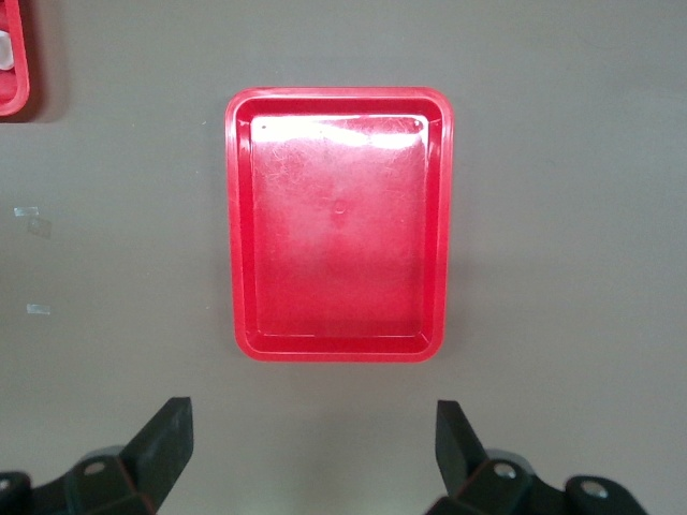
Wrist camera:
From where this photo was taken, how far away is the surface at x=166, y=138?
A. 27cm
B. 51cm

B

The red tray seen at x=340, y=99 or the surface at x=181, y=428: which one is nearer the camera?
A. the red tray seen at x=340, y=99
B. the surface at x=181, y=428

B

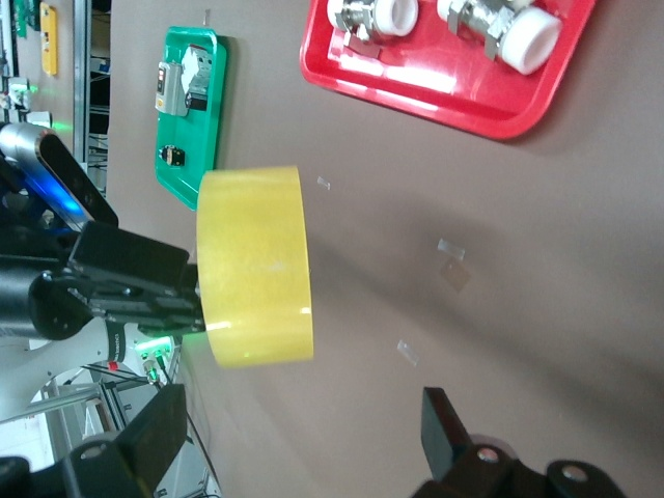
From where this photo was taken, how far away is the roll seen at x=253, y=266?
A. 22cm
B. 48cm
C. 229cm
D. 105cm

A

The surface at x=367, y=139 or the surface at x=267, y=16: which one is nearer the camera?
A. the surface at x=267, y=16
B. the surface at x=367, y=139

B

